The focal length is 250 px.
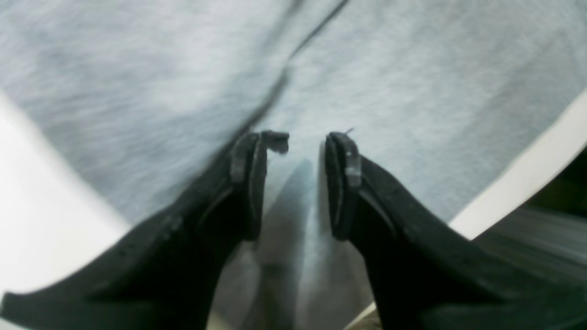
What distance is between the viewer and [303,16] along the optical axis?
0.411 ft

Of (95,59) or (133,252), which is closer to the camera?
(133,252)

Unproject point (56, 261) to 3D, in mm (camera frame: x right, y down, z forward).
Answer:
(-107, 41, 108)

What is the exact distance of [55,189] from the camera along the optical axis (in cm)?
10.5

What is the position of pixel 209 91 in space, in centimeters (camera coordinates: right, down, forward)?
(-4.2, -3.6, 11.7)

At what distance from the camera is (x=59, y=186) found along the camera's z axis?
0.345 feet

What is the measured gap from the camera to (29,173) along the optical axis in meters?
0.102

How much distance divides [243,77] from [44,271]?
4.88 inches

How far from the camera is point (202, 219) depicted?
0.070 m

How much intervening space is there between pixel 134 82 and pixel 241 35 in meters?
0.053

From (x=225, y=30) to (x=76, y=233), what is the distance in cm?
11.3

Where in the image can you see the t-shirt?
(412,82)

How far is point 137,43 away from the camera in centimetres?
10.9

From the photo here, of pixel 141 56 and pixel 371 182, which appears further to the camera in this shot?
pixel 141 56

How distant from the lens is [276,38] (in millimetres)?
123

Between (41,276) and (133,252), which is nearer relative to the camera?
(133,252)

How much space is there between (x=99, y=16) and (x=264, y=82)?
7.3 centimetres

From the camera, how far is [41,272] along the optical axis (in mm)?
106
